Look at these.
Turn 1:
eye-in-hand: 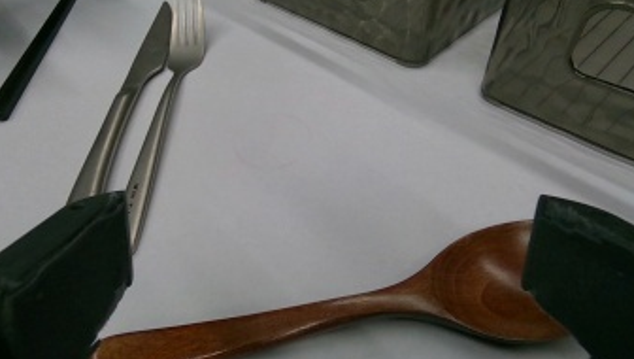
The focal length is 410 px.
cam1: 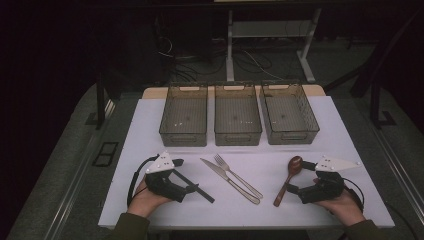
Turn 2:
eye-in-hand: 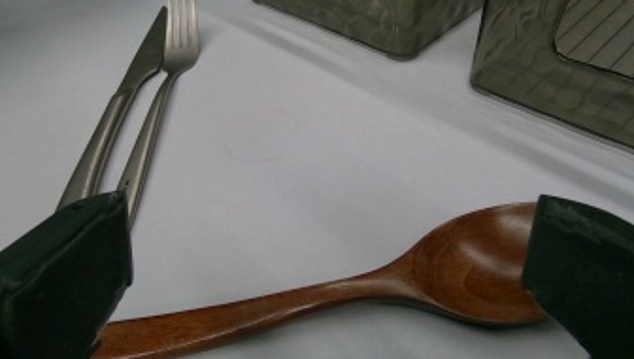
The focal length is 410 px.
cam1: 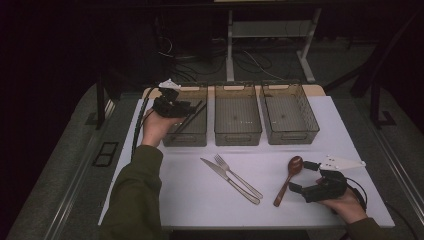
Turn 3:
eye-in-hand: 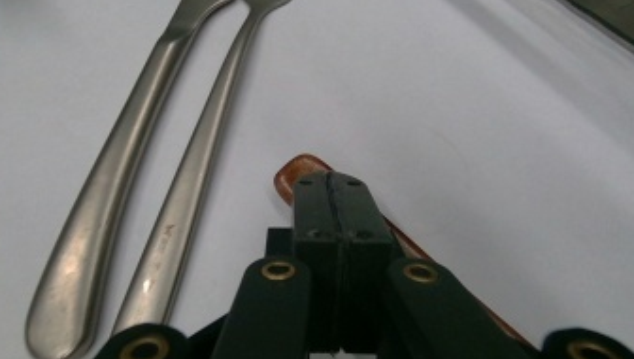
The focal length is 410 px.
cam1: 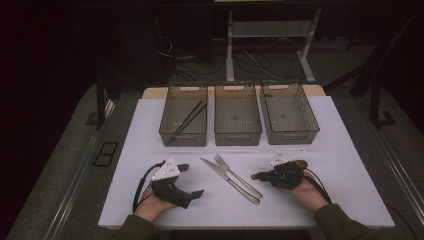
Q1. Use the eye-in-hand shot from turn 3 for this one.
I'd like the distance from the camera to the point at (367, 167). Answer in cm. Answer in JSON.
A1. {"result_cm": 12.6}

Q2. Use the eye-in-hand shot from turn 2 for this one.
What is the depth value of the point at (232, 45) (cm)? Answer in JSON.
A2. {"result_cm": 26.7}

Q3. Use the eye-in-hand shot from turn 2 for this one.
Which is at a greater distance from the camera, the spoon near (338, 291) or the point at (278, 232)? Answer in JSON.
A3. {"result": "point at (278, 232)"}

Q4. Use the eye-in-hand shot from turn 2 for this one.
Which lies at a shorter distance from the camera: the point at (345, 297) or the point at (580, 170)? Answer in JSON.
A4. {"result": "point at (345, 297)"}

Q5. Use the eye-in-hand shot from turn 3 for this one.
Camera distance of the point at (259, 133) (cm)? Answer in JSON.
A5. {"result_cm": 13.3}

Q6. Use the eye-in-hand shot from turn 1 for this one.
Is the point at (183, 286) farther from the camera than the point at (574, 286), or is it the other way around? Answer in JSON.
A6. {"result": "point at (183, 286)"}

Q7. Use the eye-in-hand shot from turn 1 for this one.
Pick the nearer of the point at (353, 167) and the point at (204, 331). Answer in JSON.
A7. {"result": "point at (204, 331)"}

